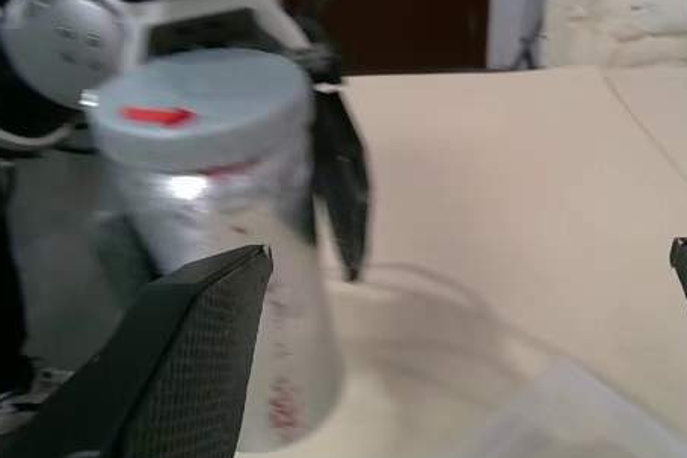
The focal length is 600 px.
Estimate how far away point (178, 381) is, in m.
0.07
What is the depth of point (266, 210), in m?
0.13
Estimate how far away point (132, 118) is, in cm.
12.7
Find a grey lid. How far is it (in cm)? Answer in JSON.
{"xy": [212, 108], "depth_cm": 13.1}
